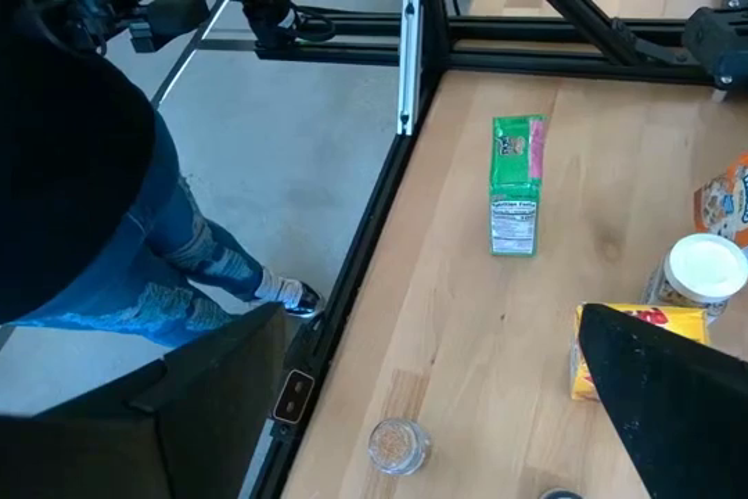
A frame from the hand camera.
Input: Seen through the back of a slide of this image, which side holds the seasoning jar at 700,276, left or right?
Output: left
Input: Does the green box at 518,130 come after or before the image centre in a right-to-left scan?
Output: before
Input: If the seasoning jar were pushed farther away from the gripper in the camera view, which side of the gripper would it end up on, right or left?
Output: right
